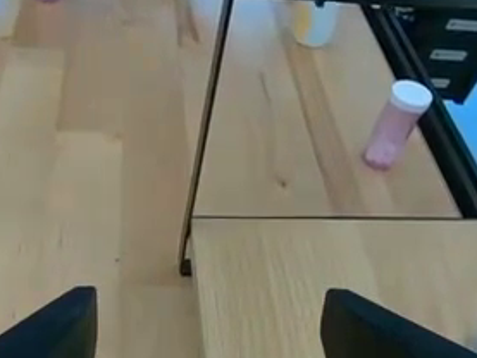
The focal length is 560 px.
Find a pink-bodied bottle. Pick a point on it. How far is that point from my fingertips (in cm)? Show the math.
Where the fingertips would meet: pixel (213, 318), depth: about 11.0 cm
Pink-bodied bottle: pixel (410, 97), depth: about 36.4 cm
Forward = object depth - fingertip depth = 36.4 - 11.0 = 25.4 cm
Right of the fingertips: about 15.3 cm
Down from the fingertips: about -10.0 cm
Distance = sqrt(forward^2 + right^2 + down^2) = sqrt(25.4^2 + 15.3^2 + (-10.0)^2) = 31.3 cm
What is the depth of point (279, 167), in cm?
39.8
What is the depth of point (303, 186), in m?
0.389
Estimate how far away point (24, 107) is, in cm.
41.4
